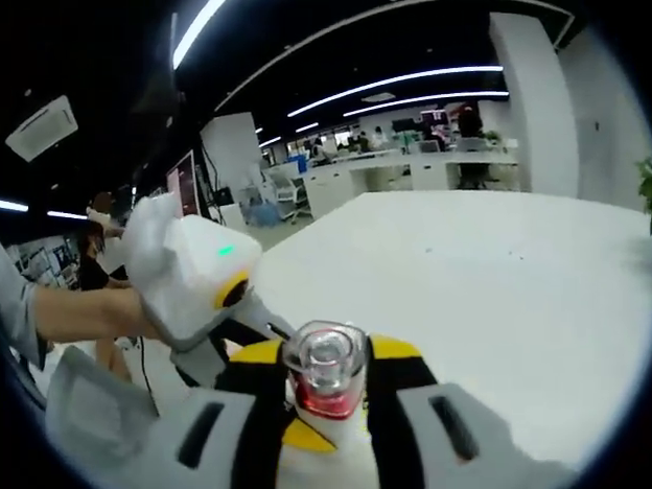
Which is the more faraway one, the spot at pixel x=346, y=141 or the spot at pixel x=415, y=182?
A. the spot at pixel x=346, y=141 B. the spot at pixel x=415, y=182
A
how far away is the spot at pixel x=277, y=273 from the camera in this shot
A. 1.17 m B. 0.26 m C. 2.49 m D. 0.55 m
D
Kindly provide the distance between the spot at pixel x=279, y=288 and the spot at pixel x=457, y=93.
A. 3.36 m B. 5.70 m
B
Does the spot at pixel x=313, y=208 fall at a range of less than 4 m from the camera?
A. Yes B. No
A
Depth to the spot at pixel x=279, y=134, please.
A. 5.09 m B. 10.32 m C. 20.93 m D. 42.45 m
A
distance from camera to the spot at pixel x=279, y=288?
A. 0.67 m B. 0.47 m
B
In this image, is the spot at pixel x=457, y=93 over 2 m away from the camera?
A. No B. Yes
B
